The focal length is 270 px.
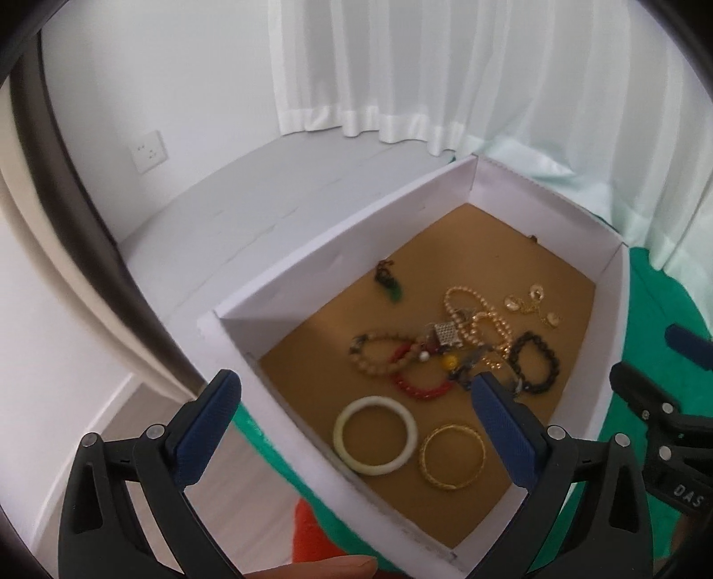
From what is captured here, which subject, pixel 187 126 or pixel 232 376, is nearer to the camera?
pixel 232 376

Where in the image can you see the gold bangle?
(454,456)

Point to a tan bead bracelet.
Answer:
(378, 353)

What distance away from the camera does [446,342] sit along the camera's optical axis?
0.274 metres

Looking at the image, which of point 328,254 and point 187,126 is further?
point 187,126

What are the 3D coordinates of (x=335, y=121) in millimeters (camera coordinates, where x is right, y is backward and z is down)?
(-53, -746, -543)

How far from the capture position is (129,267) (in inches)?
17.12

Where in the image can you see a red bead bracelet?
(418, 386)

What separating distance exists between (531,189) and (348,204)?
0.320 m

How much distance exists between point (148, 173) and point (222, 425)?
71.4 cm

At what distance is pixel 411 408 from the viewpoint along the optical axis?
0.807ft

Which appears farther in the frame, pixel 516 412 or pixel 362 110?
pixel 362 110

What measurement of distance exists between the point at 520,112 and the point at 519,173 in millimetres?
247

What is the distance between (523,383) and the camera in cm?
24.0

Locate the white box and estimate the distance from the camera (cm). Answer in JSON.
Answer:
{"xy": [313, 267], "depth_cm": 26.9}

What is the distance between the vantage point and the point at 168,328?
0.333 metres

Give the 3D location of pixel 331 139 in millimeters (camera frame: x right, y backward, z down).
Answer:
(-61, -717, -454)

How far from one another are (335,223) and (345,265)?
0.538 feet

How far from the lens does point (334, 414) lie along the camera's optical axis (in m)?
0.246

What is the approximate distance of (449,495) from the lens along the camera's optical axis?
0.187 meters

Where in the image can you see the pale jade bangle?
(377, 435)

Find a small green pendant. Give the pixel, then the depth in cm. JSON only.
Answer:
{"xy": [394, 289], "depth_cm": 33.5}

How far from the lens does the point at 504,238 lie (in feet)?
1.290
